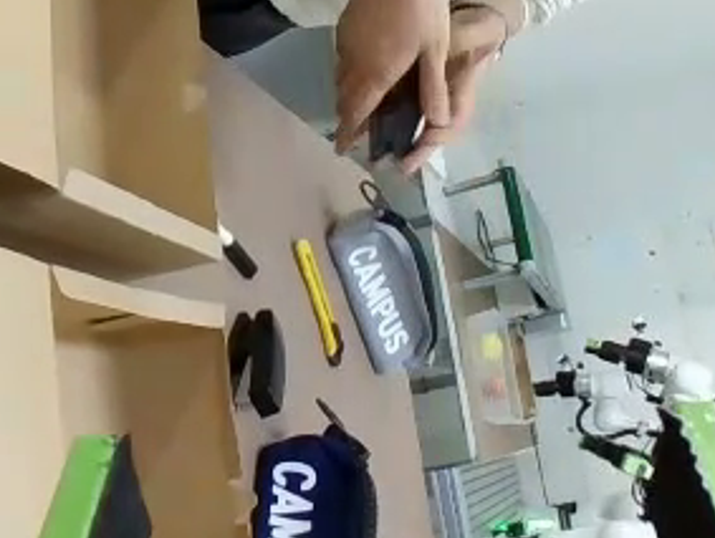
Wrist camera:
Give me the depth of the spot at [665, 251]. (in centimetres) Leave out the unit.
368.8
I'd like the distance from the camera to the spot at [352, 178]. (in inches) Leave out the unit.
47.5
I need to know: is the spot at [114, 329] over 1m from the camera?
No
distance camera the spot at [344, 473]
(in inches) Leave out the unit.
31.0
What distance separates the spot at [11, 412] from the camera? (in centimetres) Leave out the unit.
35.1
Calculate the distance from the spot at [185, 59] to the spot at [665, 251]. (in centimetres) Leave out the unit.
337.7
